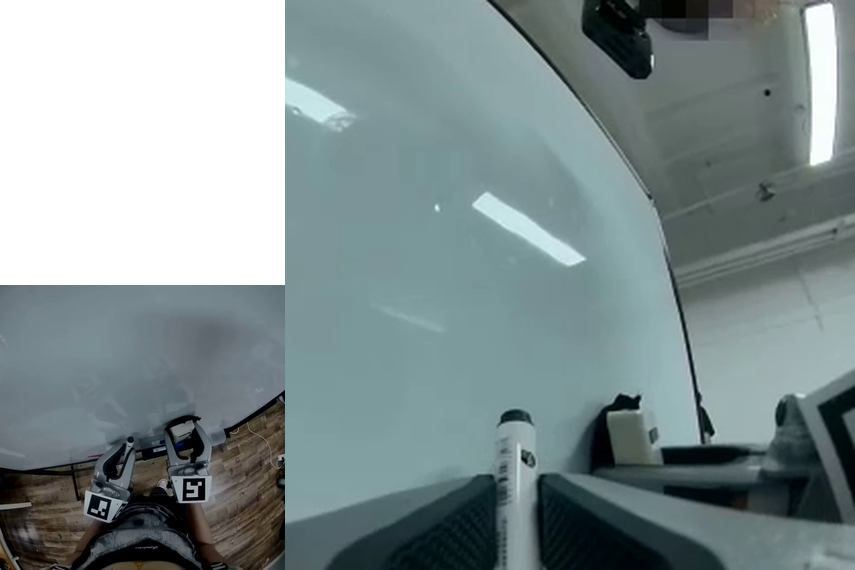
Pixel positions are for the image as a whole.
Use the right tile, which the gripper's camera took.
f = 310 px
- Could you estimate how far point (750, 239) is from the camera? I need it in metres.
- Around 3.102 metres.
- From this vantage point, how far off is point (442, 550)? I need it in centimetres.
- Around 5.7 centimetres.
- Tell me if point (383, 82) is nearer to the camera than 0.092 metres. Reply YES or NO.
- NO.
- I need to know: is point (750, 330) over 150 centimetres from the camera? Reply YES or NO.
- YES.
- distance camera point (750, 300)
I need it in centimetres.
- Around 300.6 centimetres.
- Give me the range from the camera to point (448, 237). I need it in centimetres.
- Around 15.6 centimetres.
